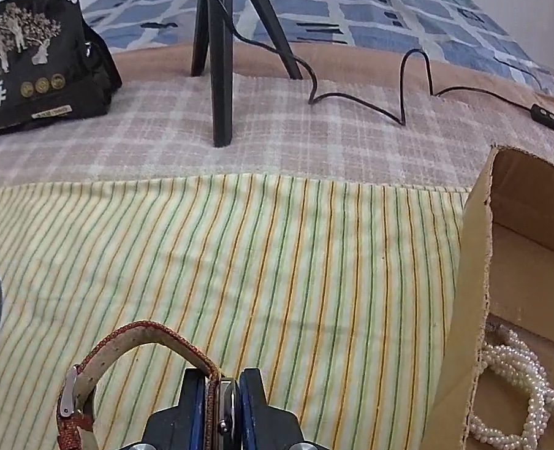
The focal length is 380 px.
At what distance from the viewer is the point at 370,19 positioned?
574 mm

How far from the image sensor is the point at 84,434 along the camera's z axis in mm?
90

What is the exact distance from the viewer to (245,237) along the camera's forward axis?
0.231 metres

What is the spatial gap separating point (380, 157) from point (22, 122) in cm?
35.5

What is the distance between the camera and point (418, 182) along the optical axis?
27.5 centimetres

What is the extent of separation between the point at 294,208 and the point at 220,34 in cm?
15.5

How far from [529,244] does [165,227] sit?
0.838 ft

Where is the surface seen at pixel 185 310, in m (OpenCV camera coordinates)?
(-0.050, 0.047, 0.199)

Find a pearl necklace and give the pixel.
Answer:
[535,417]

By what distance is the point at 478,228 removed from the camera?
0.180 metres

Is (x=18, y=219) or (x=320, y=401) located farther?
(x=18, y=219)

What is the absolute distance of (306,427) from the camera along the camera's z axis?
159mm

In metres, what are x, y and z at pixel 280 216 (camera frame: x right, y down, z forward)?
(0.003, -0.006, 0.242)

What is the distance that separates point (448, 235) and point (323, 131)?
133 mm

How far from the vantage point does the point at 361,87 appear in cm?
36.2

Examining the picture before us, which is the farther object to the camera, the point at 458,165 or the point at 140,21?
the point at 140,21

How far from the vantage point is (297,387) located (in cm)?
17.3

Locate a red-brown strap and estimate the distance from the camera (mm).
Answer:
(138, 338), 107 mm

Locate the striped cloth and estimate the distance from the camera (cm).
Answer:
(230,255), 22.2 cm

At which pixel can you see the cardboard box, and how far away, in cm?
(475, 255), 17.3 cm

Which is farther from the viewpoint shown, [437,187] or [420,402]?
[437,187]
